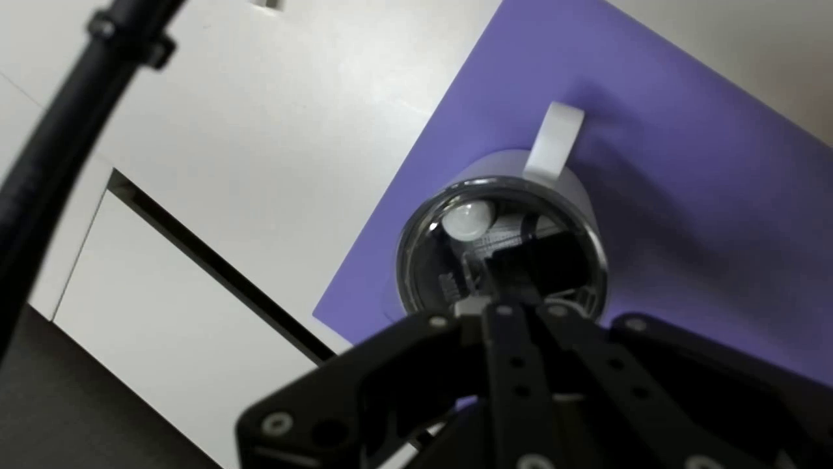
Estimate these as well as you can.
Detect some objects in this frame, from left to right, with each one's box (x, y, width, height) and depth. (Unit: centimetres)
purple mat: [314, 0, 519, 384]; 25.1 cm
white mug: [443, 102, 155, 138]; 18.7 cm

